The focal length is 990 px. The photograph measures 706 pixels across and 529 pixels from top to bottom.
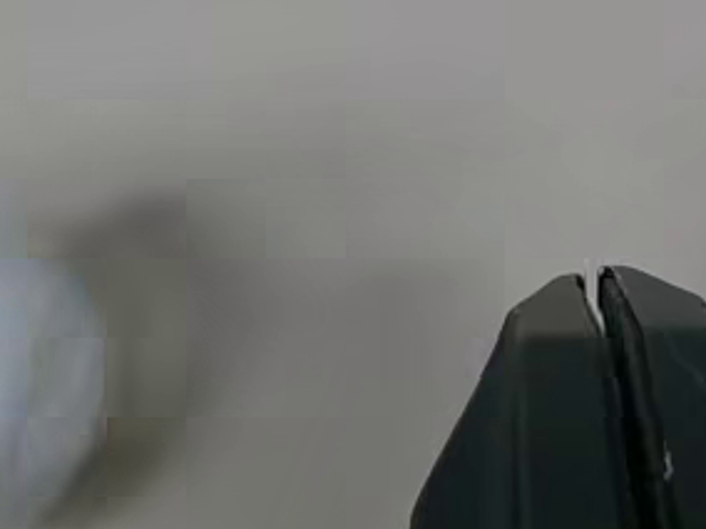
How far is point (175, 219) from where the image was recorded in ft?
0.60

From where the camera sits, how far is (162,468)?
15.8cm

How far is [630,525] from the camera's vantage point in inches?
2.56

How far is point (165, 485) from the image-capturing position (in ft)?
0.51

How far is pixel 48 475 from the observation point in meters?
0.15

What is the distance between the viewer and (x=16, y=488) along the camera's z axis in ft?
0.48

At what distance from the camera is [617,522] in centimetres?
6.4
